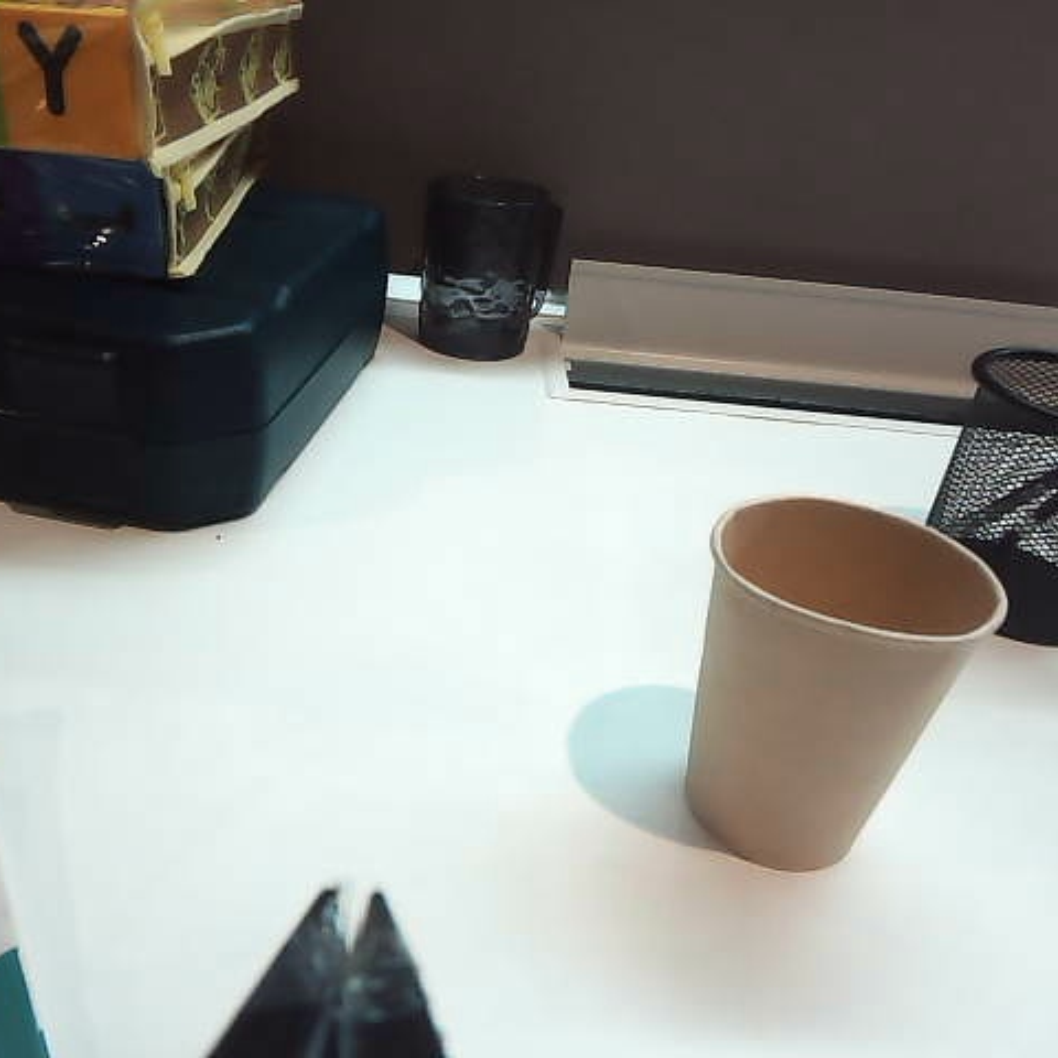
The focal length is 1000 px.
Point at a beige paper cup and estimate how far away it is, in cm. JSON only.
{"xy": [836, 673], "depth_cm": 25.3}
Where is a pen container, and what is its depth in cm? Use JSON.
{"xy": [1056, 497], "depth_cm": 39.1}
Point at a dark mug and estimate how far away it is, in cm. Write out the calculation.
Position in the image: (488, 265)
Edges: (482, 361), (496, 178)
Span in pixels = √((496 − 482)² + (361 − 178)²) = 184 px
Physical span ≈ 11.8 cm
Depth = focal length × physical span / span in pixels = 1000 × 11.8 / 184 = 64.1 cm
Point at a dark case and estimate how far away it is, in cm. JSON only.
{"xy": [56, 364], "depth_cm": 39.2}
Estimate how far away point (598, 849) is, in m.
0.30
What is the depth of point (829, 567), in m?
0.31
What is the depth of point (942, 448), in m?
0.59
